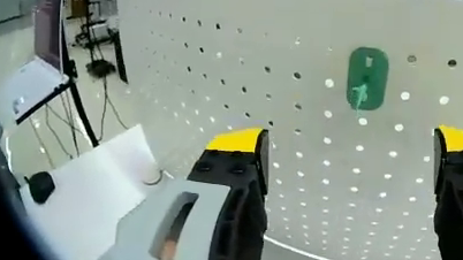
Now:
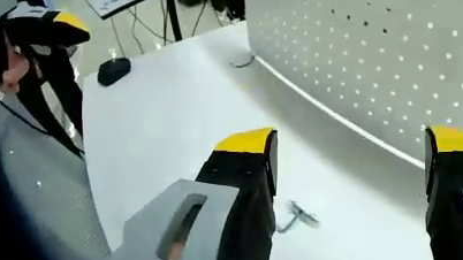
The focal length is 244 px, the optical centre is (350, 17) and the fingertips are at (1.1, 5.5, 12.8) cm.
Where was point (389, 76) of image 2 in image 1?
[317, 197]
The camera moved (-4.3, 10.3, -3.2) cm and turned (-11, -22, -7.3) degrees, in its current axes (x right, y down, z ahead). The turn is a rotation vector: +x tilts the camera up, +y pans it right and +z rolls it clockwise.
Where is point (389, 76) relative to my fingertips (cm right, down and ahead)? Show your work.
Match in image 1: (317, 197)
Lens distortion: too large to triangulate
Depth by eye ≈ 28.1 cm
Right of the camera ≈ 4.7 cm
Down from the camera ≈ 7.0 cm
Offset = (right, down, depth) - fingertips = (4.7, 7.0, 28.1) - (1.1, 5.5, 12.8) = (3.6, 1.5, 15.3) cm
Would the fingertips close on that exact spot? no
